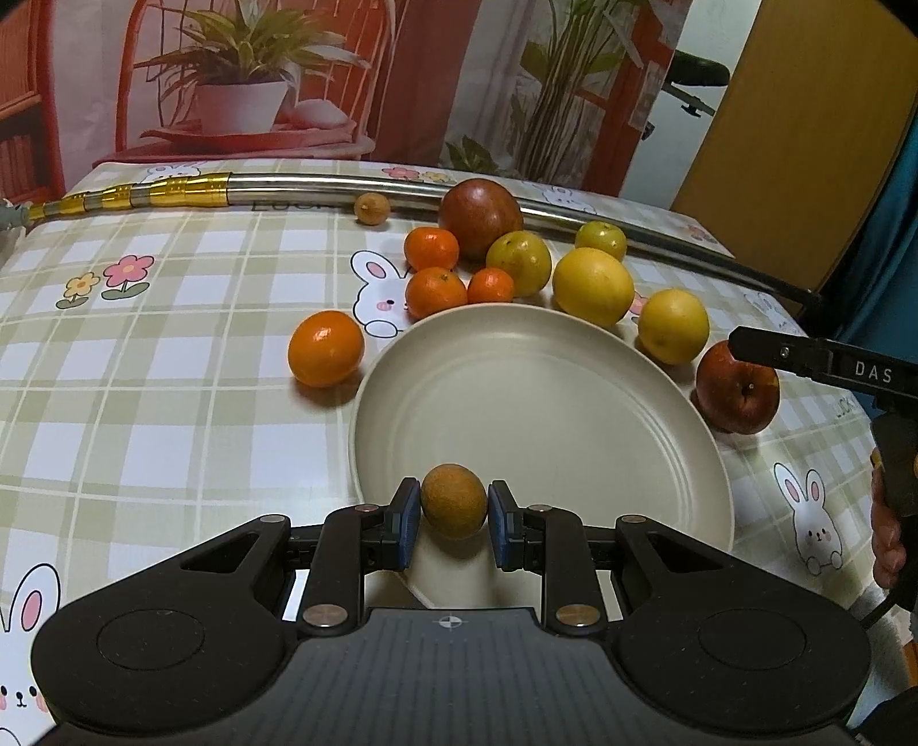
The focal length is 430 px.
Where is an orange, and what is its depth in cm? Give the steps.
Pixel: (326, 345)
Edges: (296, 378), (353, 320)
Apparent size = √((353 - 296)² + (378 - 320)²) = 81 px
True size ≈ 3.9 cm
Depth = focal length · true size / apparent size = 430 · 3.9 / 81 = 20.7 cm
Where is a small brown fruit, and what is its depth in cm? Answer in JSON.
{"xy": [371, 208], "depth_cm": 31.1}
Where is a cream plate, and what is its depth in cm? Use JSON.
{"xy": [531, 397], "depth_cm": 22.9}
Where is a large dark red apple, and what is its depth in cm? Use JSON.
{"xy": [738, 397], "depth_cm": 23.3}
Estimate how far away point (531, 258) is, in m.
0.273
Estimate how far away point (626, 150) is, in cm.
68.5
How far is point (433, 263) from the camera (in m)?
0.279
